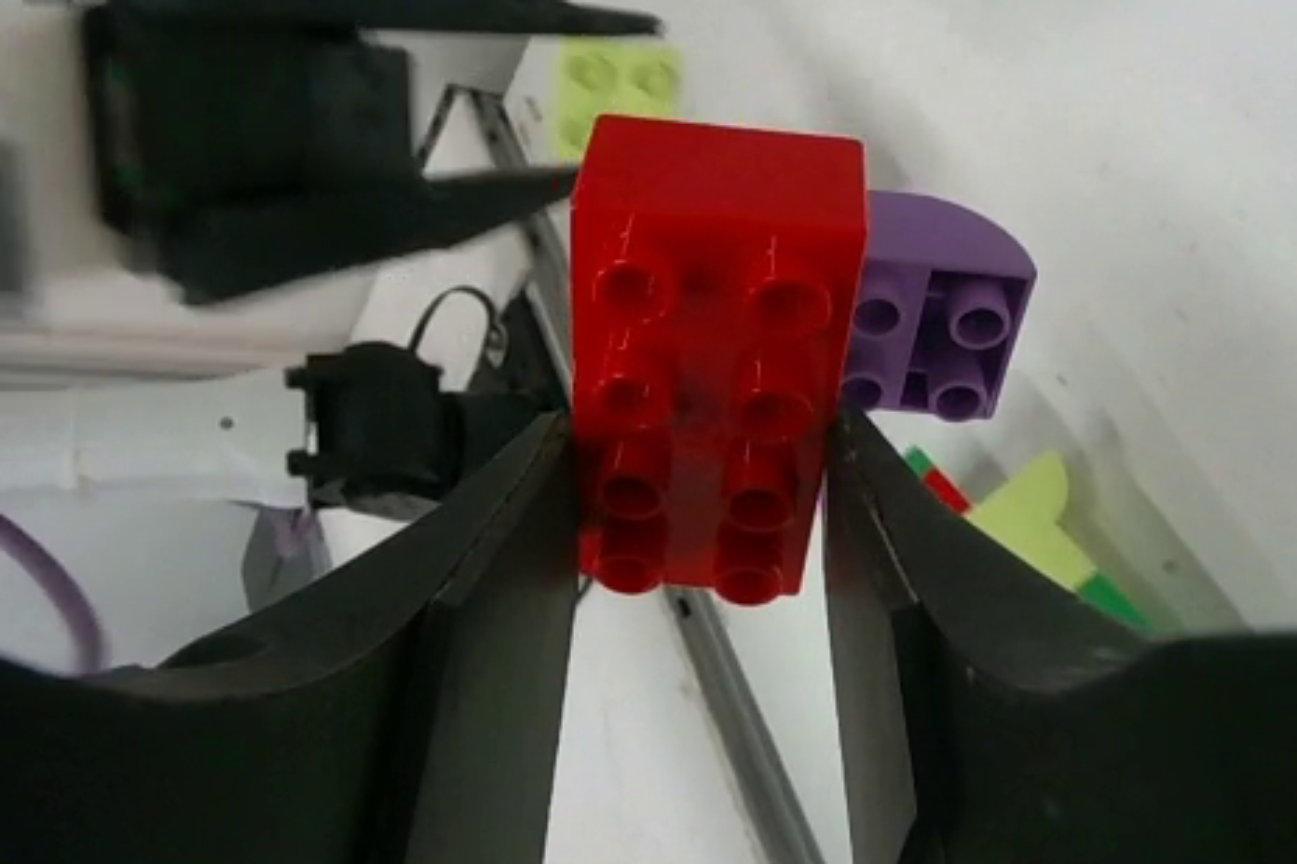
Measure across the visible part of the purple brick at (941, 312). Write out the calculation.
Actual size ≈ 3.1 cm
Endpoints: (926, 413), (957, 206)
Apparent size = sqrt((957 - 926)^2 + (413 - 206)^2) = 209 px
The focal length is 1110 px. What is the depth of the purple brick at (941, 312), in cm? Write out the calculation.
Depth = focal length * actual size / apparent size = 1110 * 3.1 / 209 = 16.5 cm
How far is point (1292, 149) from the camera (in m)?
0.322
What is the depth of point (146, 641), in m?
1.022
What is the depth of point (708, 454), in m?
0.135
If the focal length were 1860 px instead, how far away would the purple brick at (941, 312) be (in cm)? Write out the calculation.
Depth = focal length * actual size / apparent size = 1860 * 3.1 / 209 = 27.6 cm
